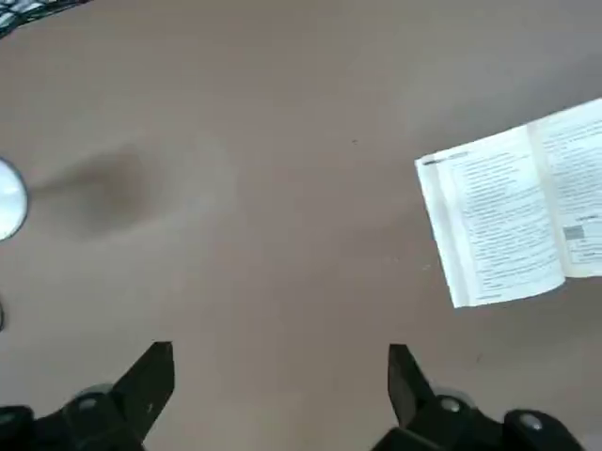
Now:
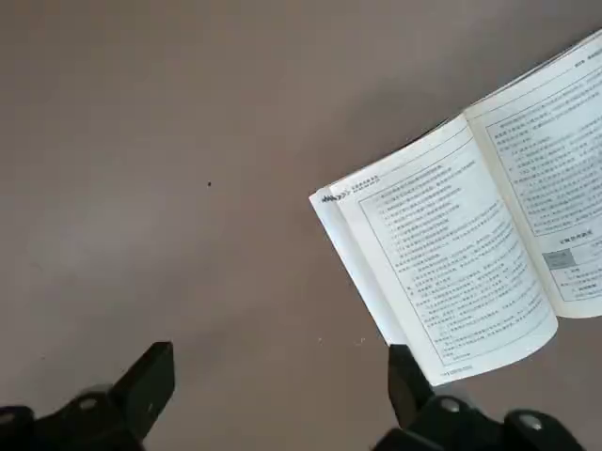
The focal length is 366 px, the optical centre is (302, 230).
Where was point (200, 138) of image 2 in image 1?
[355, 108]
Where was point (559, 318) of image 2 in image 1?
[565, 277]
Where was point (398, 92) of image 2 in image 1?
[487, 103]
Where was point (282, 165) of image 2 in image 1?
[402, 136]
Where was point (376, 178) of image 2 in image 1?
[466, 153]
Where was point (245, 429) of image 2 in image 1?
[333, 314]
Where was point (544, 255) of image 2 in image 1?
[563, 228]
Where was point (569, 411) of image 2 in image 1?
[561, 349]
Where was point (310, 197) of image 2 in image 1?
[415, 161]
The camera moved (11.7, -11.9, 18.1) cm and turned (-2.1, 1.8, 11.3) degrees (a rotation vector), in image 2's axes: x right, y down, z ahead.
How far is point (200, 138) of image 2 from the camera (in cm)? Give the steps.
Same point in image 1: (355, 108)
Lens distortion: small
Without the rotation = (355, 108) rotated by (2.1, -1.8, -11.3) degrees = (318, 86)
Disparity in x = 318 - 200 = 118 px
Pixels from centre = 318 - 302 = 16 px
Depth = (focal length * move right - pixels from centre * move ahead) / disparity = (366 * 11.7 - 16 * 18.1) / 118 = (4282.2 - 289.6) / 118 = 3992.6 / 118 = 33.8 cm
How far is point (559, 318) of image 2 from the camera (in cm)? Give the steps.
Same point in image 1: (565, 277)
Lens distortion: small
Without the rotation = (565, 277) rotated by (2.1, -1.8, -11.3) degrees = (550, 213)
Disparity in y = 213 - 318 = -105 px
Pixels from centre = 213 - 230 = -17 px
Depth = (focal length * move down - pixels from centre * move ahead) / disparity = (366 * (-11.9) - (-17) * 18.1) / (-105) = (-4355.4 - (-307.7)) / (-105) = -4047.7 / (-105) = 38.5 cm
